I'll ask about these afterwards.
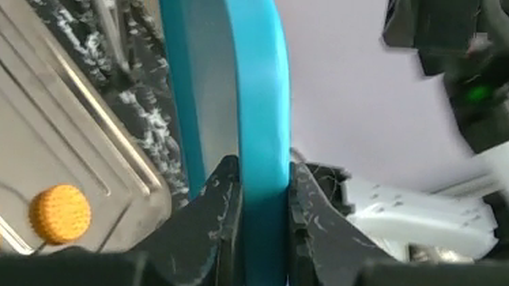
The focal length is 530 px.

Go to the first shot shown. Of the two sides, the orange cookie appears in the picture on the left.
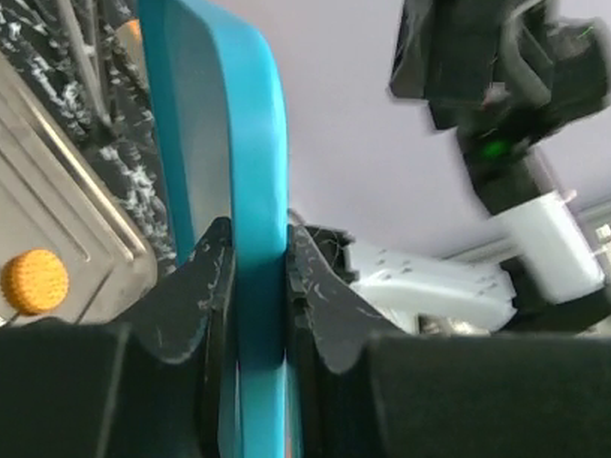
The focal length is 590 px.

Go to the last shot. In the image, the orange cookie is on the left.
